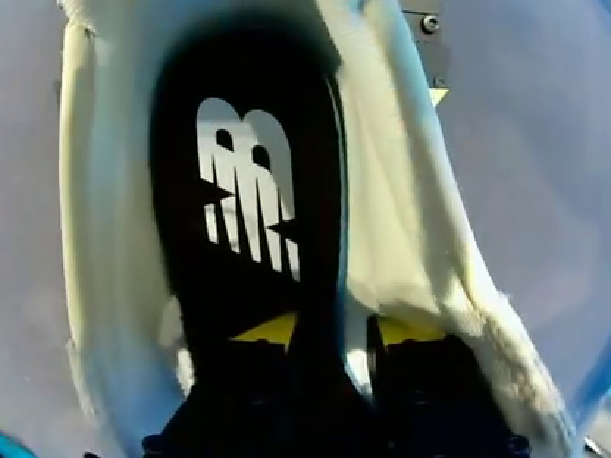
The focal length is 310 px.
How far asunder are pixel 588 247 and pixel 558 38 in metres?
0.152

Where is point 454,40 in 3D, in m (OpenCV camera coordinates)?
(0.076, -0.097, 0.125)

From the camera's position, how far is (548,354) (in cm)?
16.5

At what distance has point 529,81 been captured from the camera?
0.132 meters

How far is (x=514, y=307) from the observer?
153 mm

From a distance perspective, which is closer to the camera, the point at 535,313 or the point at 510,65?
the point at 510,65

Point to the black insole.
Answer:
(250,185)

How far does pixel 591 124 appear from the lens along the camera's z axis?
0.140m

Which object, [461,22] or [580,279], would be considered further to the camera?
[580,279]

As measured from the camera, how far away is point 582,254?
0.154m

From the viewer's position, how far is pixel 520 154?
138 millimetres

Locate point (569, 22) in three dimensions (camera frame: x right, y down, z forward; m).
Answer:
(0.193, -0.147, 0.126)

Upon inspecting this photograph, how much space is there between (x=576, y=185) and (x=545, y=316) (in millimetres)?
91

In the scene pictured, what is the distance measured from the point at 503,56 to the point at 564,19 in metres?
0.093

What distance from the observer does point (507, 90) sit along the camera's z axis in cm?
13.2

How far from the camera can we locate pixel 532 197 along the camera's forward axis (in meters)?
0.143

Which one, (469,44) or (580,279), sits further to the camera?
(580,279)

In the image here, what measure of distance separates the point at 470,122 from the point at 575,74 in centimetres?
11.5
